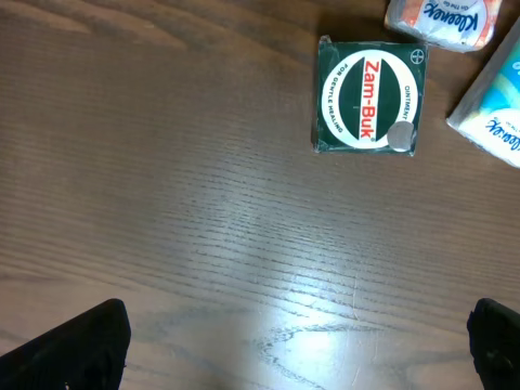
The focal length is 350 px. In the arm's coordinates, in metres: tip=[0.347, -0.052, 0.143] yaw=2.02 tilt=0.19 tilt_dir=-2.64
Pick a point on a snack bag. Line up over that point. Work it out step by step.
Snack bag: at (452, 23)
Spot straight below the gripper: (295, 187)
Error right in the image ≈ 0.082 m
Error up in the image ≈ 0.099 m
Image right, in the arm's axes = (cos(yaw), sin(yaw)) = (cos(2.02), sin(2.02)) = (-0.434, 0.901)
Image up, in the arm's axes = (-sin(yaw), cos(yaw)) = (-0.901, -0.434)
Move = error right · image right + error up · image up = 0.082 · (-0.434, 0.901) + 0.099 · (-0.901, -0.434) = (-0.125, 0.031) m
New position = tip + move = (0.347, -0.052) + (-0.125, 0.031) = (0.222, -0.021) m
Distance to move = √((-0.125)² + 0.031²) = 0.129 m
Already lined up (within 0.02 m)? 0.129 ≥ 0.02, so no
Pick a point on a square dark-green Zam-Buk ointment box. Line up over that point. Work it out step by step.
Square dark-green Zam-Buk ointment box: at (371, 92)
Spot straight below the gripper: (295, 187)
Error right in the image ≈ 0.042 m
Error up in the image ≈ 0.063 m
Image right, in the arm's axes = (cos(yaw), sin(yaw)) = (cos(2.02), sin(2.02)) = (-0.434, 0.901)
Image up, in the arm's axes = (-sin(yaw), cos(yaw)) = (-0.901, -0.434)
Move = error right · image right + error up · image up = 0.042 · (-0.434, 0.901) + 0.063 · (-0.901, -0.434) = (-0.075, 0.010) m
New position = tip + move = (0.347, -0.052) + (-0.075, 0.010) = (0.272, -0.042) m
Distance to move = √((-0.075)² + 0.010²) = 0.076 m
Already lined up (within 0.02 m)? 0.076 ≥ 0.02, so no
